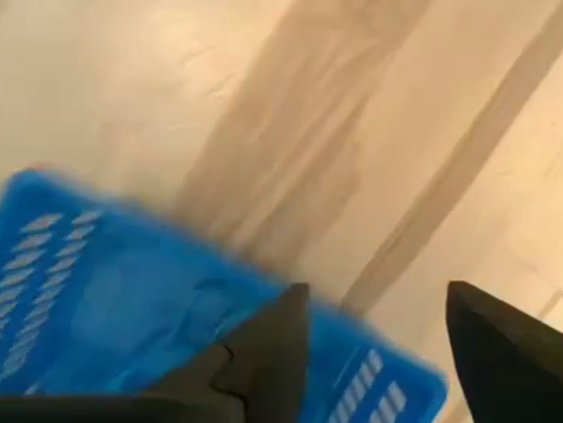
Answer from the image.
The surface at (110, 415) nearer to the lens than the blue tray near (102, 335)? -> Yes.
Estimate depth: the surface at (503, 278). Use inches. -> 8 inches.
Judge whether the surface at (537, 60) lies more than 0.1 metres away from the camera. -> Yes.
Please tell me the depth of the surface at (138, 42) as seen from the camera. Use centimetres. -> 19 centimetres.
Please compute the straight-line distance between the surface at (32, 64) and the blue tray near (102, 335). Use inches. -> 5 inches.
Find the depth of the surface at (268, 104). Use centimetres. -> 19 centimetres.
